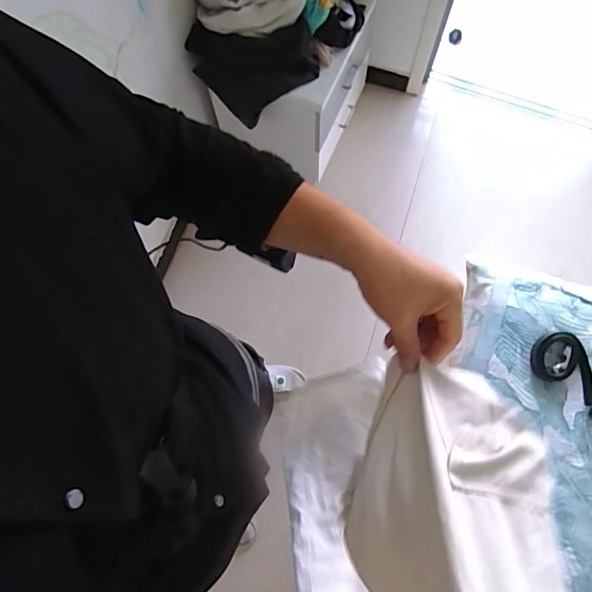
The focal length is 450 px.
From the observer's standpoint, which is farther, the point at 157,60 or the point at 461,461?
the point at 157,60

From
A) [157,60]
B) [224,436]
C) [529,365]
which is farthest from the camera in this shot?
[157,60]

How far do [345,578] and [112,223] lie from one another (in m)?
0.580

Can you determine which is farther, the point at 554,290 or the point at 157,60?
the point at 157,60

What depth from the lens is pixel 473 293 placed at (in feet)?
3.960

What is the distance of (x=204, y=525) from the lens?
1.260ft

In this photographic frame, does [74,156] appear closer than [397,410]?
Yes

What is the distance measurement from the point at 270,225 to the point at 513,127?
72.27 inches

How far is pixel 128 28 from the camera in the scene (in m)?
1.121

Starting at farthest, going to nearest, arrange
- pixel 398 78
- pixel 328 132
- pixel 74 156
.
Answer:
1. pixel 398 78
2. pixel 328 132
3. pixel 74 156

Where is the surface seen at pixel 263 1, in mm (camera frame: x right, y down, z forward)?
(-84, -818, 1248)

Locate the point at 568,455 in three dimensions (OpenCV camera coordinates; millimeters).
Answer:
(654, 383, 1007)

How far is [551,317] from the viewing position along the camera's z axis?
1.108m

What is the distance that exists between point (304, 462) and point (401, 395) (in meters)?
0.386

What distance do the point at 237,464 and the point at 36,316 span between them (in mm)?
247

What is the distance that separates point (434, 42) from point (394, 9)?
214 mm

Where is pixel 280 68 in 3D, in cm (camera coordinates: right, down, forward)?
(-3.7, -64.3, 126.3)

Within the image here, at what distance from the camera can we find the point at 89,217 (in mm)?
294

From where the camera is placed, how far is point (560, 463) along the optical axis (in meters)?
1.008

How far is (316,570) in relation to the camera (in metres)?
0.634

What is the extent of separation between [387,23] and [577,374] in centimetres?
143.7

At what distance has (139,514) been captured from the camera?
12.04 inches

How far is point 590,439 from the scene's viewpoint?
1.009 metres
